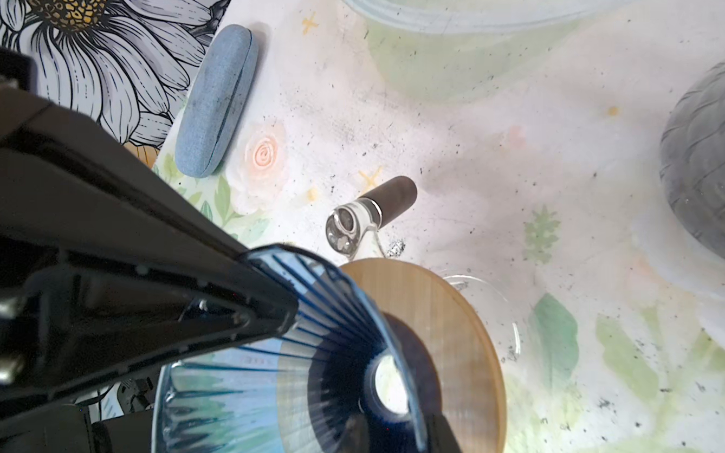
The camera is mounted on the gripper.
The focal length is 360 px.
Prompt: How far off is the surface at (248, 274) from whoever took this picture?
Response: 0.113 metres

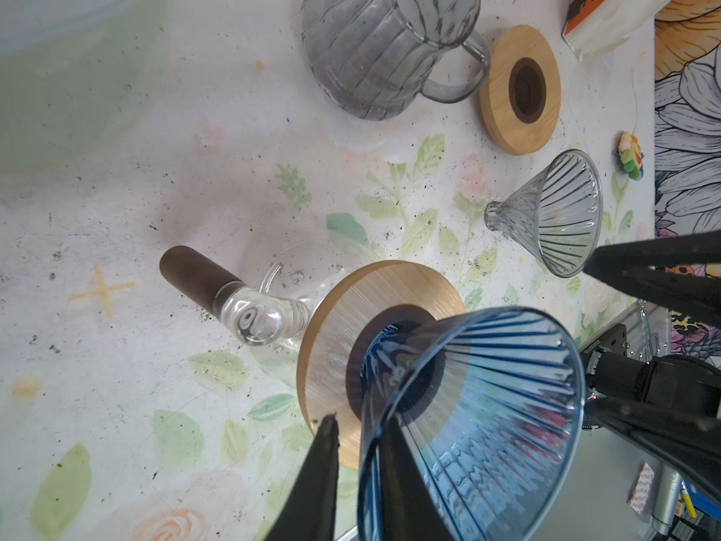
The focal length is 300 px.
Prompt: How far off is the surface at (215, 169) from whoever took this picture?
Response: 0.213 metres

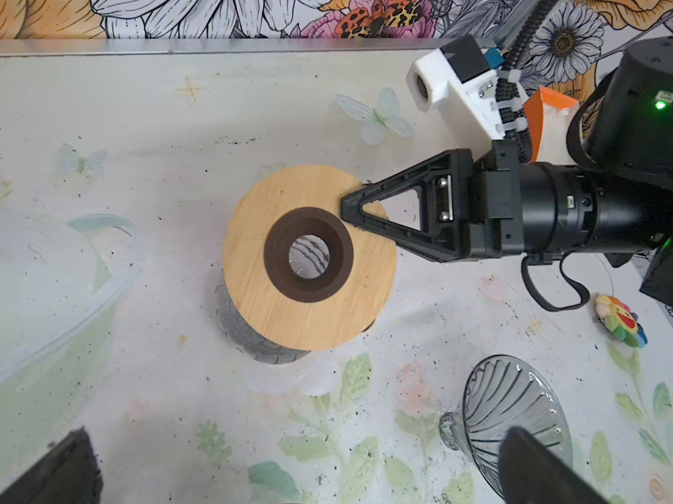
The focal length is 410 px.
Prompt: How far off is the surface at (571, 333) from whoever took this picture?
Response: 0.556 metres

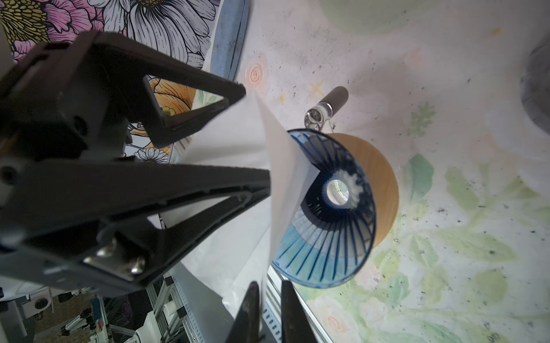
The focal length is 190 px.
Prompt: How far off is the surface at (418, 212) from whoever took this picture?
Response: 0.226 metres

